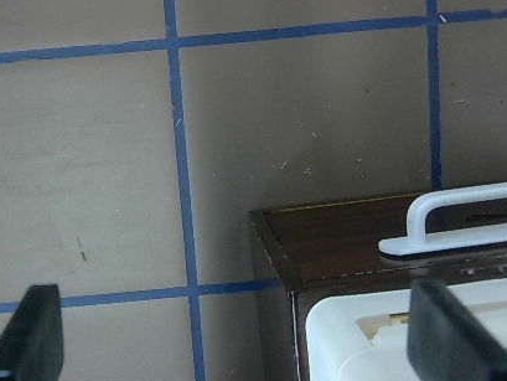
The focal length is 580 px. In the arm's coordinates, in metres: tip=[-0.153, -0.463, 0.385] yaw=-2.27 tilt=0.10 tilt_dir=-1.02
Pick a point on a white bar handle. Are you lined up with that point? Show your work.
White bar handle: pixel (415, 242)
Spot straight below the gripper: (202, 144)
Gap right in the image ≈ 0.135 m
Gap up in the image ≈ -0.050 m
Image right, in the arm's axes = (cos(yaw), sin(yaw)) = (cos(-2.27), sin(-2.27)) = (-0.644, -0.765)
Image up, in the arm's axes = (-sin(yaw), cos(yaw)) = (0.765, -0.644)
Move = gap right × image right + gap up × image up = 0.135 × (-0.644, -0.765) + (-0.050) × (0.765, -0.644) = (-0.125, -0.071) m
Goal = tip + move = (-0.153, -0.463) + (-0.125, -0.071) = (-0.278, -0.534) m
Length of the move = √((-0.125)² + (-0.071)²) = 0.144 m
Lined up (within 0.02 m)? 0.144 ≥ 0.02, so no
